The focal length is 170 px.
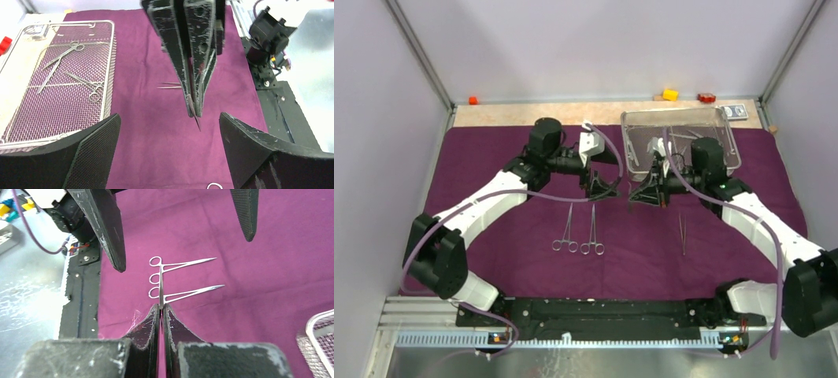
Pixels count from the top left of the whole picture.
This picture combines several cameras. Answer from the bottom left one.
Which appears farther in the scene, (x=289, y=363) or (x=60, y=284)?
(x=60, y=284)

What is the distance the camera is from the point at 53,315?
430mm

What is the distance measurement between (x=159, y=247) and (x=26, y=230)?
0.58 m

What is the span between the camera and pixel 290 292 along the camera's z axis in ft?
1.00

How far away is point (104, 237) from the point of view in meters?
0.11

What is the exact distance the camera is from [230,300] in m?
0.33

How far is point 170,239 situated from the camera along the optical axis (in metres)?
0.44

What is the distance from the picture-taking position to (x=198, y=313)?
33.6cm

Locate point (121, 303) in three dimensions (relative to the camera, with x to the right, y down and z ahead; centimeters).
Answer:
(-10.6, 4.3, 39.4)

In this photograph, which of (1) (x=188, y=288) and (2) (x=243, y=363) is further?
(1) (x=188, y=288)

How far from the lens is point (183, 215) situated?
45.9 centimetres

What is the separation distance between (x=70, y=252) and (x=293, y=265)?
0.58m

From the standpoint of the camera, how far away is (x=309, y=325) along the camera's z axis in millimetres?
220

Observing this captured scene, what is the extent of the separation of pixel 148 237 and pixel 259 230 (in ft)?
0.88

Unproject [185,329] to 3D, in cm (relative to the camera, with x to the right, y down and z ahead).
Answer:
(1.0, 2.4, 9.1)

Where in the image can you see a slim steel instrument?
[161,289]

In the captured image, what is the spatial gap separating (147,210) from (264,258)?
348 mm

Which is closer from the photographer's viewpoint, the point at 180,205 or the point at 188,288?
the point at 188,288
